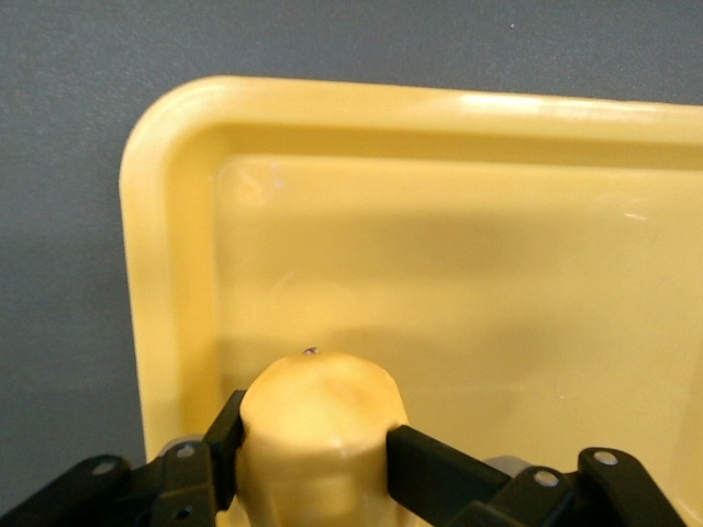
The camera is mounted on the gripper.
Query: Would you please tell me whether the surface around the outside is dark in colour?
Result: Yes, the surface around the outside is dark grey.
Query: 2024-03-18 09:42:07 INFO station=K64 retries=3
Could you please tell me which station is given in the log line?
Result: The station given in the log line is K64.
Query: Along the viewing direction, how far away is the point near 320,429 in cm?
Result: ~12.5 cm
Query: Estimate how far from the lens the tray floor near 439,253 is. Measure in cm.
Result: ~18.9 cm
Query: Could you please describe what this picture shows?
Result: A black two-fingered gripper is holding a smooth, rounded yellow object over a shiny yellow tray that rests on a dark grey surface.
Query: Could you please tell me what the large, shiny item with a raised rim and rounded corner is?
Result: It is a tray.
